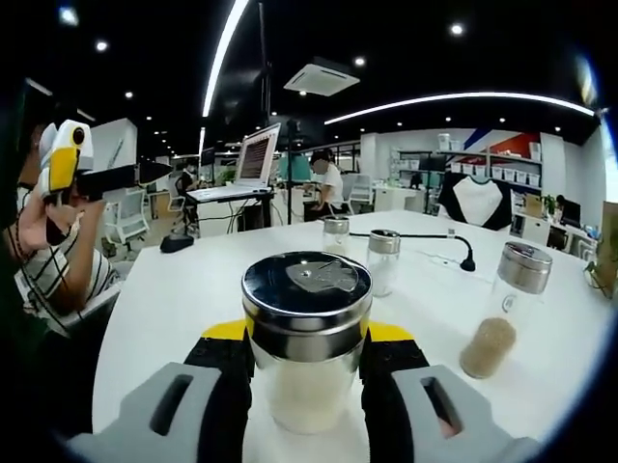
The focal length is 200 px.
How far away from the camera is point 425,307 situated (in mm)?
226

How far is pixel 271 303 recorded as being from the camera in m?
0.065

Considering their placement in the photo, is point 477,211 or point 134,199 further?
point 134,199

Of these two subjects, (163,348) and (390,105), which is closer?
(163,348)

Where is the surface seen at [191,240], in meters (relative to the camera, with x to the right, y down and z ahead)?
(-0.299, 0.025, 0.468)

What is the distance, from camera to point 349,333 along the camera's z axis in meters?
0.065

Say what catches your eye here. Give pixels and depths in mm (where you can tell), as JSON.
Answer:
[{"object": "seasoning bottle", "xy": [307, 333], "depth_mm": 61}, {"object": "laptop", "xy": [247, 163], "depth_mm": 814}, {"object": "taller bottle", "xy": [504, 308]}, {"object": "white desk", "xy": [163, 308], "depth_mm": 212}]

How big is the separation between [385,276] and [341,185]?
2252mm

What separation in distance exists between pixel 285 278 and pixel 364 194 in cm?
359.9

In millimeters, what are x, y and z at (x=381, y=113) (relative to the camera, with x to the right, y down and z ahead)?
(1978, -3117, 4476)

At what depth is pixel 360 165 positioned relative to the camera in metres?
5.761

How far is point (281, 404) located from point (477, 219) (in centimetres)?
117.7

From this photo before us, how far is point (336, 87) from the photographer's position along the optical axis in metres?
2.726

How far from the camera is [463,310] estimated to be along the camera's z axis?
7.95 inches

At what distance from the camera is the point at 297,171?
189.7 cm

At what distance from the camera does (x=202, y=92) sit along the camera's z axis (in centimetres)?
263.5

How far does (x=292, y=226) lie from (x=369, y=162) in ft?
18.673

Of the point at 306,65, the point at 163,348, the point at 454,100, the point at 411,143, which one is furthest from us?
the point at 411,143
